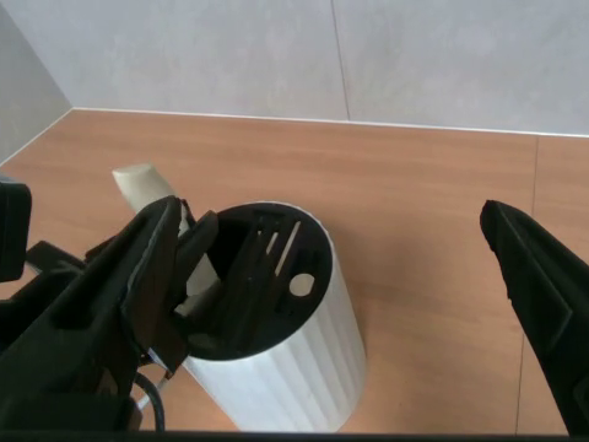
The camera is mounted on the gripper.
viewer distance to the spot at pixel x=269, y=407	12 in
3D distance between the spot at pixel x=335, y=138 and the spot at pixel x=226, y=287	19 in
depth reading for the spot at pixel x=335, y=138	29 in
Euclidean the spot at pixel x=269, y=407–the spot at pixel x=420, y=362	8 in
